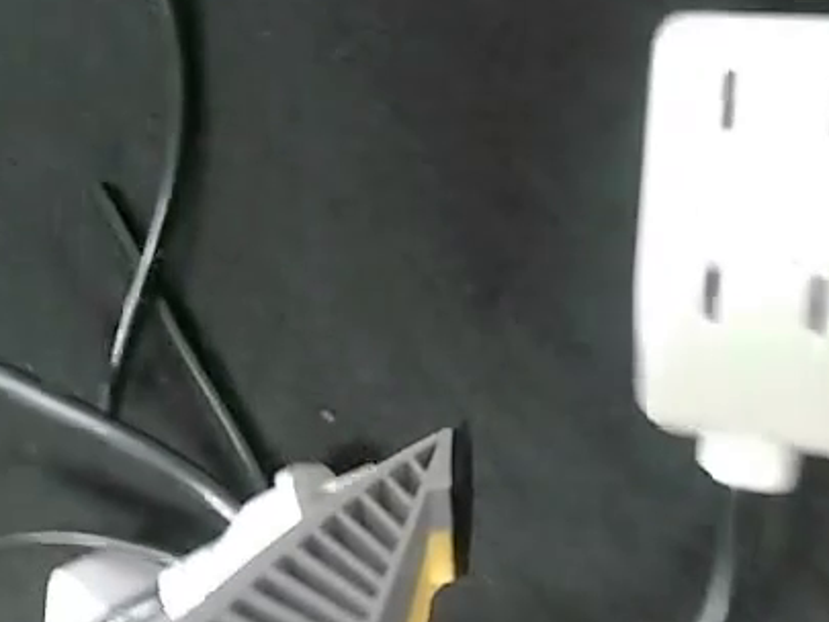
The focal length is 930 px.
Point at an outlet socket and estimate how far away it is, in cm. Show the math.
Pixel: (787, 230)
Edge pixels: (759, 492), (799, 15)
Apparent size = √((799 - 759)² + (492 - 15)²) = 479 px
Real size ≈ 5.9 cm
Distance from the camera = focal length × real size / apparent size = 930 × 5.9 / 479 = 11.5 cm
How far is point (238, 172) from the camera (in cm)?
18.6
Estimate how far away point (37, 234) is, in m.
0.222
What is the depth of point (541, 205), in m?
0.153
